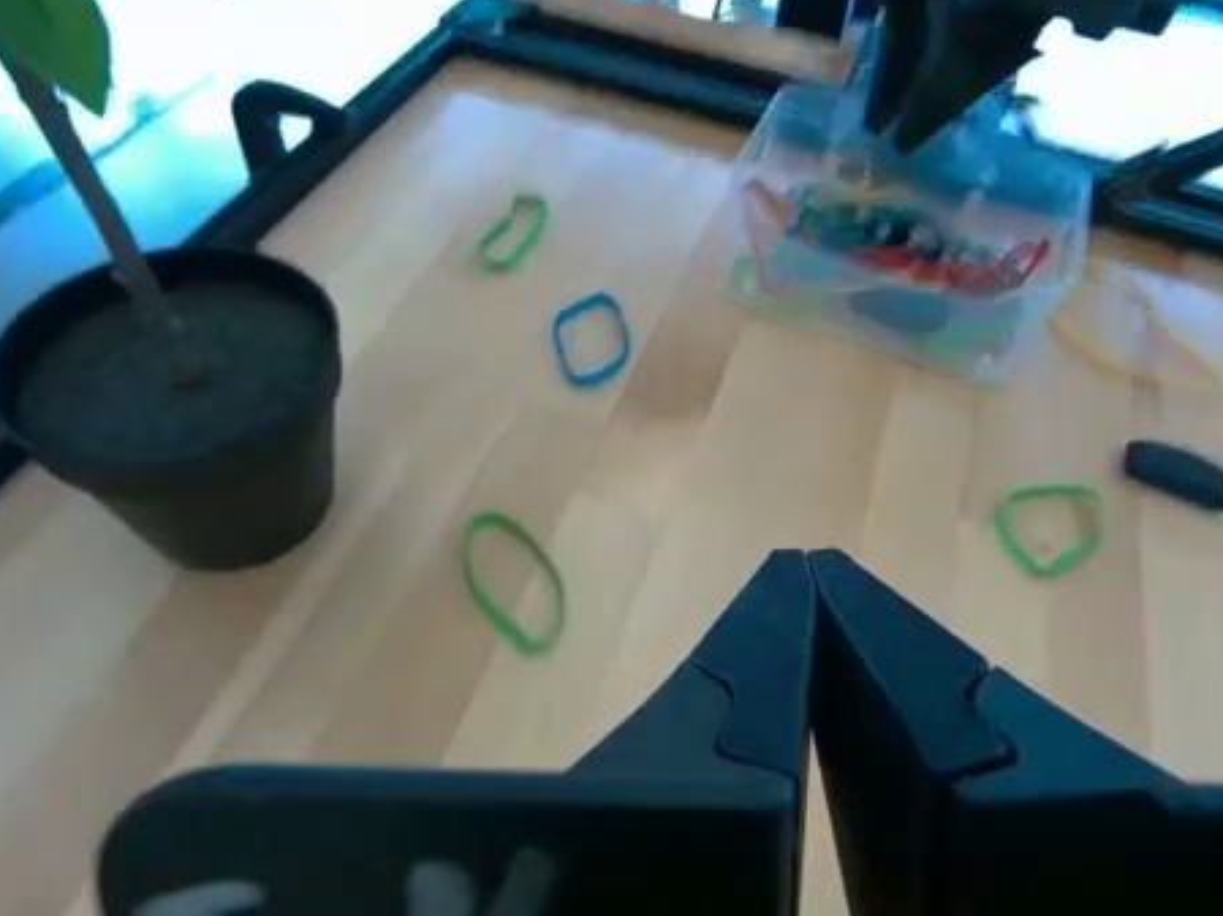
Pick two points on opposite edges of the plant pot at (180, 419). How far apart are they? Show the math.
Actual size ~ 12.3 cm
Edges: (151, 543), (173, 250)
Apparent size = sqrt((173 - 151)**2 + (543 - 250)**2) = 294 px
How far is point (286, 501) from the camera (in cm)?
36.2
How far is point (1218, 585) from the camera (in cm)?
44.4
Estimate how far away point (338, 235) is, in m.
0.54
